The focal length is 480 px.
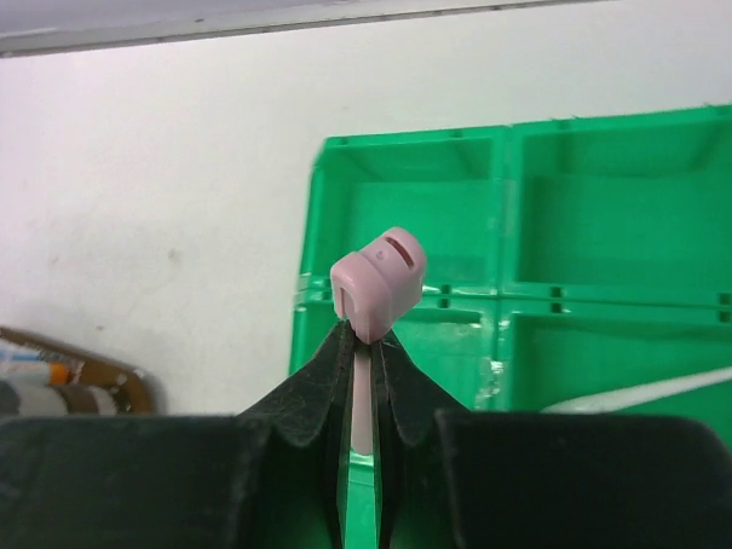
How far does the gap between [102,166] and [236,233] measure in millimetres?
235

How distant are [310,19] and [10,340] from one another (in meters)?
0.503

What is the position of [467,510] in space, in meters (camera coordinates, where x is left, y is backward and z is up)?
(-0.006, -0.030, -0.015)

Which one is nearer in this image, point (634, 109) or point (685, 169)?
point (685, 169)

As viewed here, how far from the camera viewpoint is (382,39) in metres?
0.463

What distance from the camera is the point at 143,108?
0.578m

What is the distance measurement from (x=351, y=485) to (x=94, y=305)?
372 millimetres

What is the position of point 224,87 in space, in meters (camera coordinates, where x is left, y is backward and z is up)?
(0.158, -0.533, 0.209)

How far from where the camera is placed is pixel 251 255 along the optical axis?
483 mm

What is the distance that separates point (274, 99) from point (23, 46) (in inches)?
18.98

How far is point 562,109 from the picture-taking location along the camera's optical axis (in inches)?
15.25

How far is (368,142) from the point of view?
0.365 m

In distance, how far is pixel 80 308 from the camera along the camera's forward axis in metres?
0.565

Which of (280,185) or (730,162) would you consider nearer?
(730,162)

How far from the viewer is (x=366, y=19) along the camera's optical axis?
482 mm

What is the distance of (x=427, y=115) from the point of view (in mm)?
433

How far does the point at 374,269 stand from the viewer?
11.0cm

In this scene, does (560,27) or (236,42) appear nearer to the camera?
(560,27)

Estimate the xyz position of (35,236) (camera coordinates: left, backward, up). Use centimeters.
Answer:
(42.9, -61.7, 4.9)

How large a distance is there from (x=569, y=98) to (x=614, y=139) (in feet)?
0.309

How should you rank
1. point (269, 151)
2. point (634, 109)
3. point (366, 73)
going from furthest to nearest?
1. point (269, 151)
2. point (366, 73)
3. point (634, 109)

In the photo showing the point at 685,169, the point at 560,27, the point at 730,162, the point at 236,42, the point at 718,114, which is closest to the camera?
the point at 718,114

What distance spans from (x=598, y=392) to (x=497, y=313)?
11.0 centimetres
